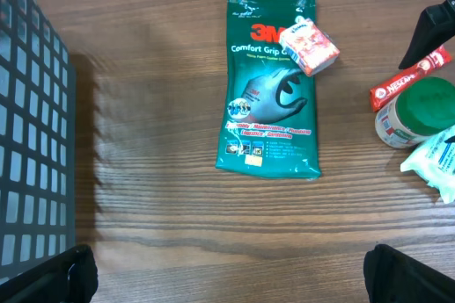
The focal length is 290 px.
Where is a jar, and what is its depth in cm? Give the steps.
Position in the image: (424, 110)
Opposite edges: (405, 90), (431, 136)
Span in the image = √((431 − 405)² + (136 − 90)²) = 53 px
True span ≈ 6.1 cm
Depth = focal length × true span / span in the image = 290 × 6.1 / 53 = 33.4 cm
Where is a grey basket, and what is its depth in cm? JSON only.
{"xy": [14, 74], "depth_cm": 26.4}
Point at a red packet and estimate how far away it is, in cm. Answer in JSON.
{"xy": [387, 90], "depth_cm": 40.4}
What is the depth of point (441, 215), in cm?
37.8
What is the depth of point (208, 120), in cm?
41.4
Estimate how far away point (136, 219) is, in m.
0.381
